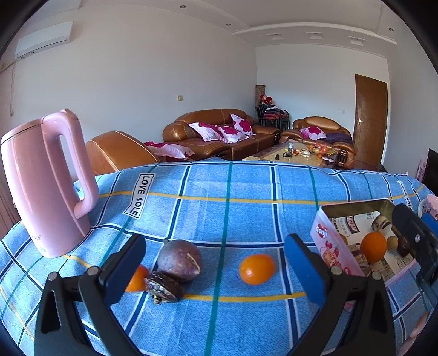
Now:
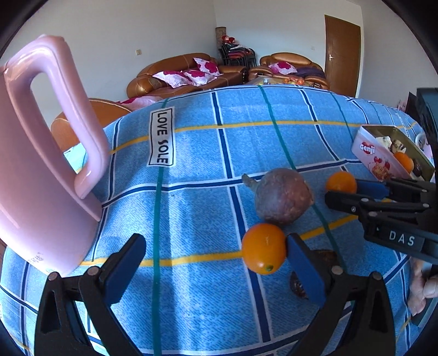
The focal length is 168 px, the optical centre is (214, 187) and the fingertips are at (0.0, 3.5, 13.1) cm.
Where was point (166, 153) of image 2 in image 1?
[138, 208]
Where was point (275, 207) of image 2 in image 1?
[162, 265]
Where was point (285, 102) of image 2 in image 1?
[247, 181]
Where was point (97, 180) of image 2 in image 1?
[87, 211]
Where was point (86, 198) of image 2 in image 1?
[80, 219]
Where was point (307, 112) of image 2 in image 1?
[268, 191]
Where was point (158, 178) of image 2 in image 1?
[125, 224]
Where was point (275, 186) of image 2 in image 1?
[166, 251]
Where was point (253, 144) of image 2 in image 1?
[198, 216]
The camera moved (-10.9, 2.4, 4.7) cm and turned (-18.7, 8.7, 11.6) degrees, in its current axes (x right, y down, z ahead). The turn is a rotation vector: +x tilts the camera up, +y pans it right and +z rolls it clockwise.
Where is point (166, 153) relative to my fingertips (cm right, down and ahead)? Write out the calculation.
In image 1: (138, 208)
Lens distortion: too large to triangulate
Depth ~ 20.1 cm
Right of the camera ~ -6.0 cm
Down from the camera ~ -4.2 cm
From the fingertips = (right, down, depth) - fingertips = (-6.0, -4.2, 20.1) - (0.0, 3.5, 13.1) = (-6.0, -7.7, 7.0) cm
Between the fingers? no
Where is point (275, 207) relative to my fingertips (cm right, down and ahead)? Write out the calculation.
In image 1: (162, 265)
Lens distortion: noticeable, but triangulation still works here
With the camera's turn undone = (162, 265) rotated by (18.7, -8.7, -11.6) degrees = (150, 218)
Disparity in x = 150 - 275 = -125 px
Pixels from centre = 150 - 214 = -64 px
Depth = (focal length * move right - pixels from centre * move ahead) / disparity = (168 * (-10.9) - (-64) * 4.7) / (-125) = (-1831.2 - (-300.8)) / (-125) = -1530.4 / (-125) = 12.2 cm
Right of the camera ~ 4.7 cm
Down from the camera ~ 1.6 cm
From the fingertips = (right, down, depth) - fingertips = (4.7, 1.6, 12.2) - (0.0, 3.5, 13.1) = (4.7, -1.9, -0.9) cm
Between the fingers? no
